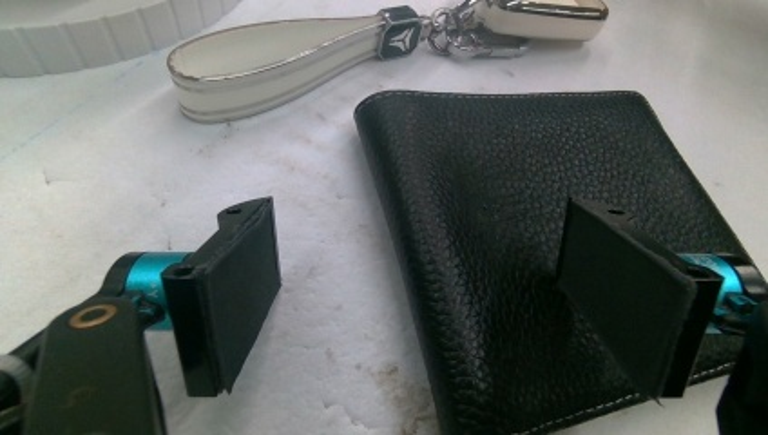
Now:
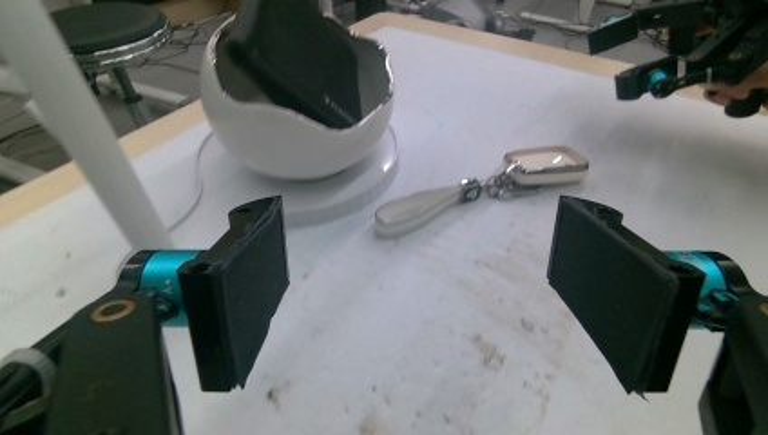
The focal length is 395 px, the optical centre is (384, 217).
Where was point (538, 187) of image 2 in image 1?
[521, 43]
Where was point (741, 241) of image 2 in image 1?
out of view
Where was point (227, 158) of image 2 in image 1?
out of view
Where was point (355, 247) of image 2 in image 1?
[125, 138]
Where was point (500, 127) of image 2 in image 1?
out of view
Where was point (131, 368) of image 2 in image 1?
on the gripper
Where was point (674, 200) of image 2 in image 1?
[715, 91]
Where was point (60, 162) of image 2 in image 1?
out of view
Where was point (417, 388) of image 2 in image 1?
out of view
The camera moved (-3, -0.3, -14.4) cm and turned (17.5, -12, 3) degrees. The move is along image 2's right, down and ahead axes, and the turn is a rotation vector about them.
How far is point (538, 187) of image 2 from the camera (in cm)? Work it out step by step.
In image 1: (521, 43)
Lens distortion: small
Corrected for the turn = (521, 43) rotated by (-17.5, 12, -3) degrees = (599, 155)
Disparity in x = 599 - 538 = 61 px
Pixels from centre = 599 - 384 = 215 px
Depth = (focal length * move right - pixels from centre * move ahead) / disparity = (395 * (-3) - 215 * (-14.4)) / 61 = (-1185 - (-3096)) / 61 = 1911 / 61 = 31.3 cm
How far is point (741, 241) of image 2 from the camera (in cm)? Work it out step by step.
In image 1: out of view, so can't triangulate
Estimated depth ~ 28.1 cm
